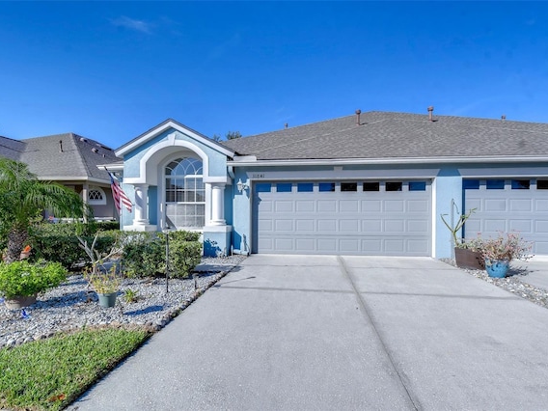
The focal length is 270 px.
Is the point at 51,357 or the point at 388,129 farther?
the point at 388,129

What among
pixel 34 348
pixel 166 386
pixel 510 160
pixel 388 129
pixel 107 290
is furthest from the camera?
pixel 388 129

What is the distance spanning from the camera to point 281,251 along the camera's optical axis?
346 inches

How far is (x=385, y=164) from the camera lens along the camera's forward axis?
823 centimetres

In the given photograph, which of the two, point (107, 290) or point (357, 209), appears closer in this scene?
point (107, 290)

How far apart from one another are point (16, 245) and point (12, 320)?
239 centimetres

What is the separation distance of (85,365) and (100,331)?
0.81 m

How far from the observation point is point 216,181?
8.44 metres

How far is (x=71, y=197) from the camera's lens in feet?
18.9

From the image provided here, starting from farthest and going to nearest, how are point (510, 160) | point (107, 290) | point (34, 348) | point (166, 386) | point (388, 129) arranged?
point (388, 129) → point (510, 160) → point (107, 290) → point (34, 348) → point (166, 386)

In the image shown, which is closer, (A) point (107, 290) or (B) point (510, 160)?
(A) point (107, 290)

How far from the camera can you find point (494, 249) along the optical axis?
6.05 metres

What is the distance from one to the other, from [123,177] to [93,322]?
6.30m

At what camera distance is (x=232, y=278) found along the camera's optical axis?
6.08 metres

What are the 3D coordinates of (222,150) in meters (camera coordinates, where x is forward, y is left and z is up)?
(8.48, 1.65, 1.78)

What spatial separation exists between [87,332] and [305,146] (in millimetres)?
7982

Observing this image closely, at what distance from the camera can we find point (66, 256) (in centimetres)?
646

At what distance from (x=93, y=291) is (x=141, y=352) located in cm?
280

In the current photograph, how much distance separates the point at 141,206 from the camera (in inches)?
349

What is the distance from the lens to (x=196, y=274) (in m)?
6.23

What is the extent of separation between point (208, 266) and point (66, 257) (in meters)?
3.40

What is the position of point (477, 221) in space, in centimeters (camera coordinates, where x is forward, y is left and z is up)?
(803, -617, -48)

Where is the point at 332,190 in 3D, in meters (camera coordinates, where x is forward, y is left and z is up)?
(8.67, -1.91, 0.50)
